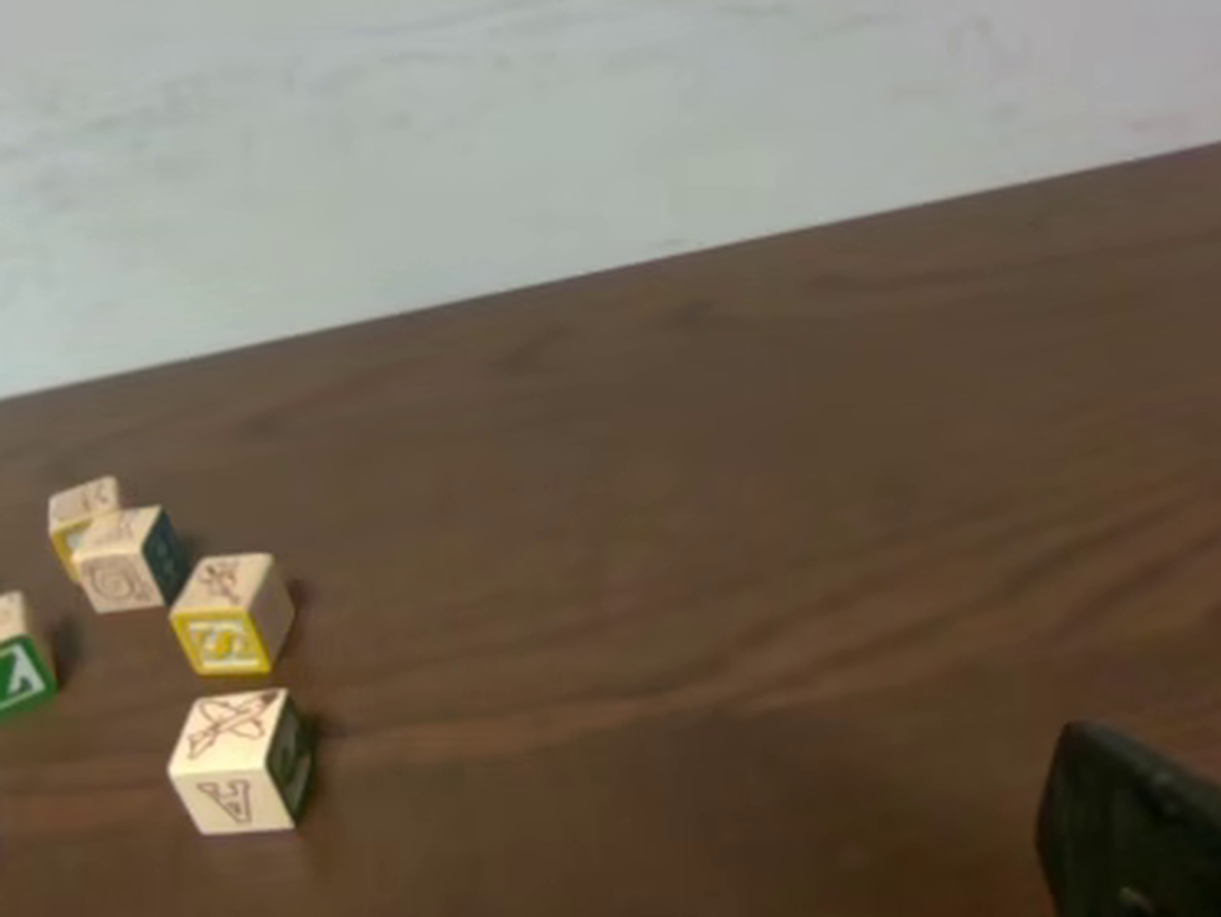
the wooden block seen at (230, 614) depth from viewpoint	0.367 m
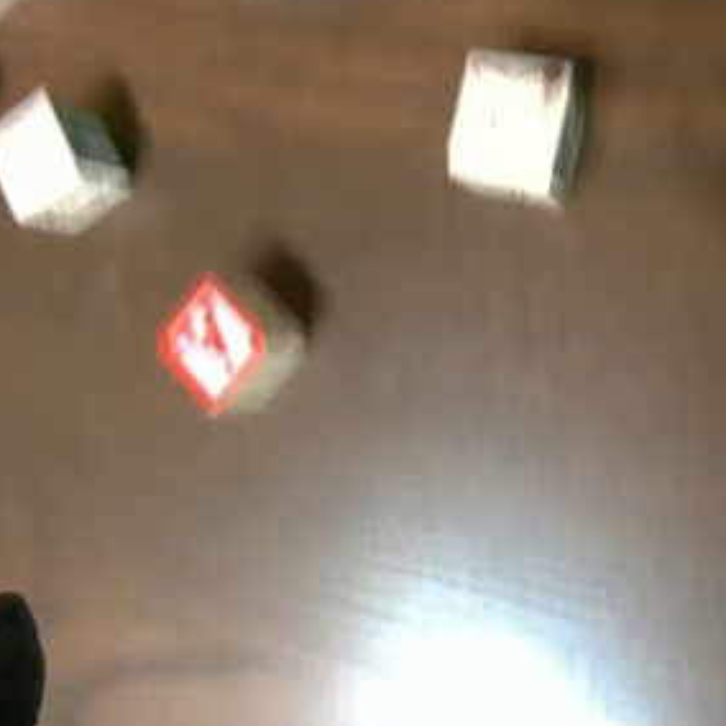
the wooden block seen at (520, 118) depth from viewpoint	0.227 m
